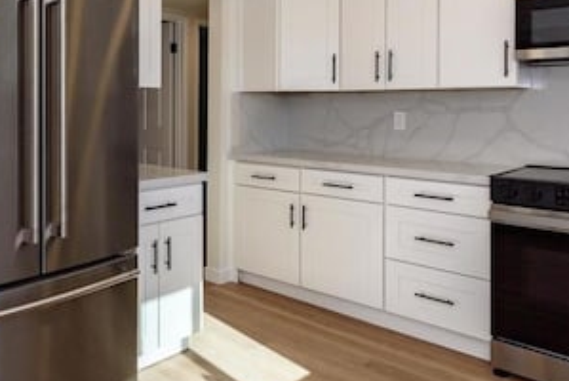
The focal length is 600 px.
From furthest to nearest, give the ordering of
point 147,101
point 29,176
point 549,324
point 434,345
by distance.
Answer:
point 147,101 → point 434,345 → point 549,324 → point 29,176

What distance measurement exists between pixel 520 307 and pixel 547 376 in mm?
307

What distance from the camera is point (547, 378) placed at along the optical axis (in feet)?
9.93

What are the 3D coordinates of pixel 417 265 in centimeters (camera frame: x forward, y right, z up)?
(352, 69, -40)

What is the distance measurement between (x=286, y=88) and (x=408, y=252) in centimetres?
129

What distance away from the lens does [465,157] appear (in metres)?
3.94

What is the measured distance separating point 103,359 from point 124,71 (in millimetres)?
1071

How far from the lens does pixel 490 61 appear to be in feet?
11.4

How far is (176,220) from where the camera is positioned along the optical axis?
9.75ft

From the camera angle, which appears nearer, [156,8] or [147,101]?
[156,8]

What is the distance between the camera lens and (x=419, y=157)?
162 inches

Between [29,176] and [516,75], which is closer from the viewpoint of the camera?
[29,176]

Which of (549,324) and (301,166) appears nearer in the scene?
(549,324)

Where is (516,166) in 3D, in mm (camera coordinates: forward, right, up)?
(3740, 1257, 140)

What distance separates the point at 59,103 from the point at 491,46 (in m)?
2.43

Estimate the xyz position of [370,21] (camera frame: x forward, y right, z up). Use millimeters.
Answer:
(3854, 495, 1036)

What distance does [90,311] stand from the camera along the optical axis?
82.4 inches

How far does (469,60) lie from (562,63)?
0.42 m

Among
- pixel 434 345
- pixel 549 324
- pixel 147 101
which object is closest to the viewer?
pixel 549 324

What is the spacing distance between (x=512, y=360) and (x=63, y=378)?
83.0 inches

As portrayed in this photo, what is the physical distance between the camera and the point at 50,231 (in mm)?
1877

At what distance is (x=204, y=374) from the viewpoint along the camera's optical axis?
2.91 meters

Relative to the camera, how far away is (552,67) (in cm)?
357
